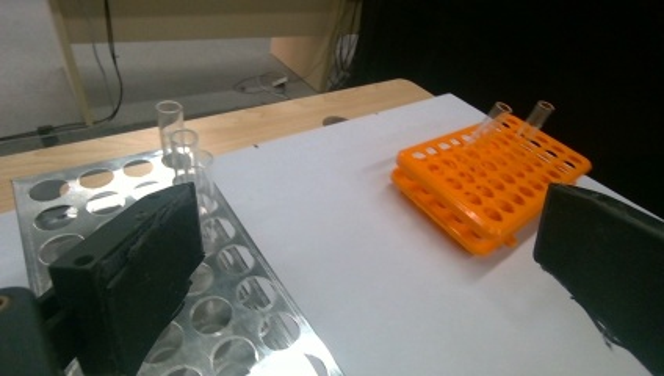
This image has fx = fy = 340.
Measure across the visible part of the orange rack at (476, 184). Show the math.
Real size ≈ 12.7 cm
Opposite edges: (452, 133), (534, 215)
Size in the image = √((534 - 452)² + (215 - 133)²) = 116 px
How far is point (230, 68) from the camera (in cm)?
202.4
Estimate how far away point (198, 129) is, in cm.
41.8
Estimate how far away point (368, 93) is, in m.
0.590
